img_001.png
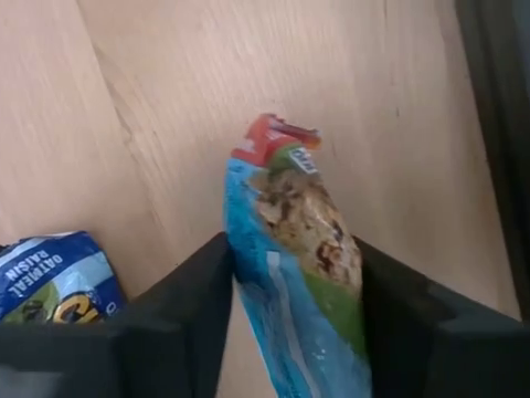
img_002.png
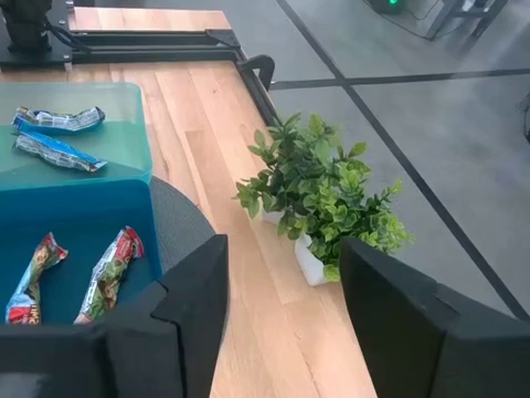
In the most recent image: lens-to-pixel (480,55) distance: 317.9 centimeters
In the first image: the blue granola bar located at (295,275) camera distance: 7.9 centimeters
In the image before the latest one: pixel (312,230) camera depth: 7.9 centimeters
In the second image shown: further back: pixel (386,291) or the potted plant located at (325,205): The potted plant located at (325,205)
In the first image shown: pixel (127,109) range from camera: 9.6 centimeters
